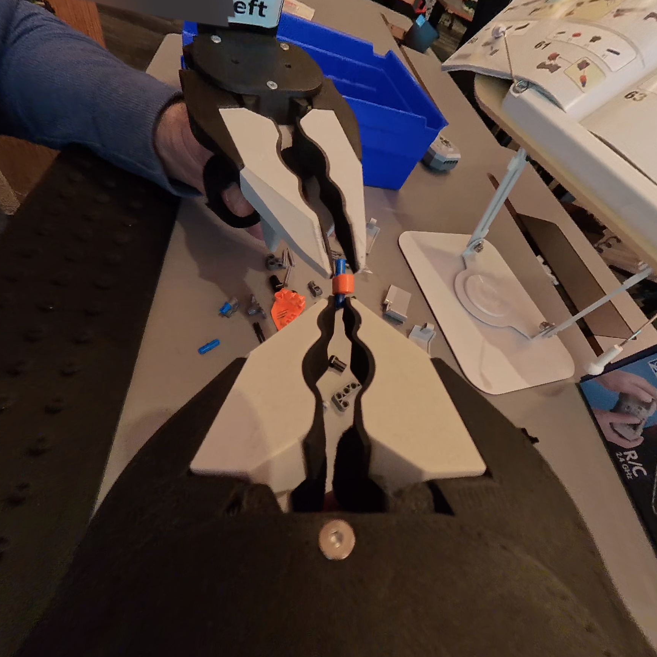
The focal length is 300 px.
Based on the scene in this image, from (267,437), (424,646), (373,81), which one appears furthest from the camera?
(373,81)

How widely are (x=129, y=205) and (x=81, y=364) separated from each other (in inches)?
5.87

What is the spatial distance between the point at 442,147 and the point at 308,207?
0.47 metres

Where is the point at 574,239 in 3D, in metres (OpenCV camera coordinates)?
(0.451, -0.163, 0.542)

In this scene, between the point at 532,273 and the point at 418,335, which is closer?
the point at 418,335

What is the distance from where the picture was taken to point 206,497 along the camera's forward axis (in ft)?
0.20

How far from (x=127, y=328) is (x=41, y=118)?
210 mm

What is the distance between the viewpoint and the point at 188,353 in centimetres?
23.2

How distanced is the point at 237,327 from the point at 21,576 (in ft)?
0.56

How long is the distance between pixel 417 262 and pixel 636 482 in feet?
0.98

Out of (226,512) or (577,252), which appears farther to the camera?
(577,252)

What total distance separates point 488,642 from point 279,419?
0.05 meters

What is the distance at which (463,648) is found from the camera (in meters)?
0.04

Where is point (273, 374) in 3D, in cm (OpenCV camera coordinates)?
(-1.6, 1.3, 8.9)

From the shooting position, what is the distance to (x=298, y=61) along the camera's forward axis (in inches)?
7.29

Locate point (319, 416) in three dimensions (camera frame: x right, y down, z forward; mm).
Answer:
(-2, 22, 77)

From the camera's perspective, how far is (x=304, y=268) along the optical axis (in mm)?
314

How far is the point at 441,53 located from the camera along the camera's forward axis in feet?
11.99

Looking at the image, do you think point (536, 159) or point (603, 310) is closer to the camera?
point (536, 159)

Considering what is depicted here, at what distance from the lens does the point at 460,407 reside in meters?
0.08

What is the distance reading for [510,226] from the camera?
19.48 inches

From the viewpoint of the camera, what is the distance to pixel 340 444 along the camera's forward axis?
225mm

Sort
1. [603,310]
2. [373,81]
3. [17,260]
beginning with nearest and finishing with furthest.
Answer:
[17,260] → [603,310] → [373,81]
